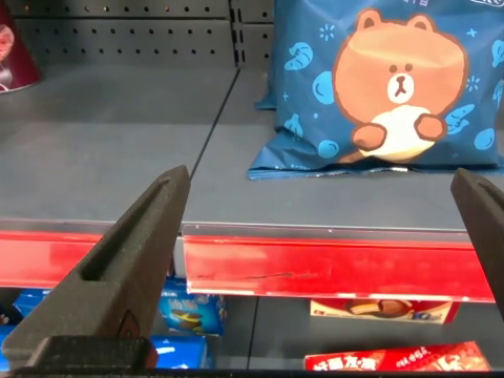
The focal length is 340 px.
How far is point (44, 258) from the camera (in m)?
0.237
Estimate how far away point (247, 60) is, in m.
0.475
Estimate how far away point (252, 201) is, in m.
0.252
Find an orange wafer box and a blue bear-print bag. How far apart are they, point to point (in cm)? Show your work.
Orange wafer box: pixel (458, 357), depth ≈ 47.7 cm
Blue bear-print bag: pixel (385, 84), depth ≈ 26.5 cm
Offset in the image plane ≈ 35.4 cm
Depth offset = 47.7 - 26.5 = 21.2 cm
Straight-line distance = √(offset in the image plane² + depth offset²) = √(35.4² + 21.2²) = 41.3 cm
